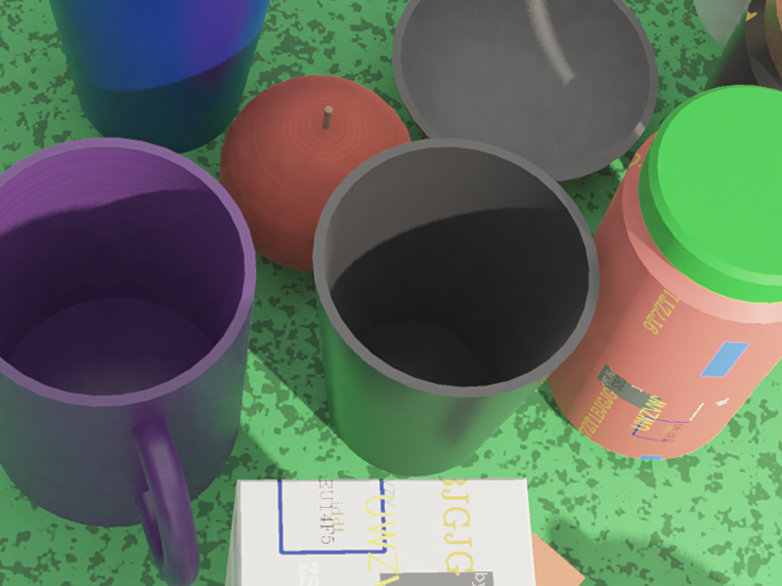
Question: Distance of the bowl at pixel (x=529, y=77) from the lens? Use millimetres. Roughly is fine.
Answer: 610 mm

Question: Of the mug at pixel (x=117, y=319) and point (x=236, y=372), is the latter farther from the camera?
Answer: No

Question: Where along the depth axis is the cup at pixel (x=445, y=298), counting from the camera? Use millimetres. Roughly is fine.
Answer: 548 mm

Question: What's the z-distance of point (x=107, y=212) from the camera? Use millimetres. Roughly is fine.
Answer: 499 mm

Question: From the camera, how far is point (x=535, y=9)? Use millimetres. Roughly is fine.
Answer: 613 mm

